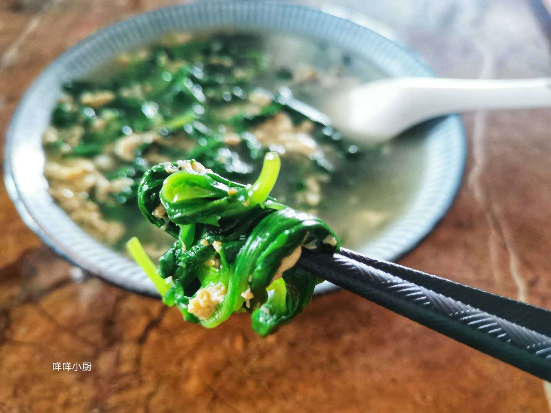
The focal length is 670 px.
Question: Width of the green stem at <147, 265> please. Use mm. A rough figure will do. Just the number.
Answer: 3

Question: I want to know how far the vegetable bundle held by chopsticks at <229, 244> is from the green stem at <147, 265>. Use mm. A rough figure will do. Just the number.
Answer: 36

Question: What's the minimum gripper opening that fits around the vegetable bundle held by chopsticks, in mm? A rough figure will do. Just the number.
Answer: 46

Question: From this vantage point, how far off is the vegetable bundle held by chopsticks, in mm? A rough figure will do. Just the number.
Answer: 153

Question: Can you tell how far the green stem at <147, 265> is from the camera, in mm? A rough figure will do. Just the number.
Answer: 179

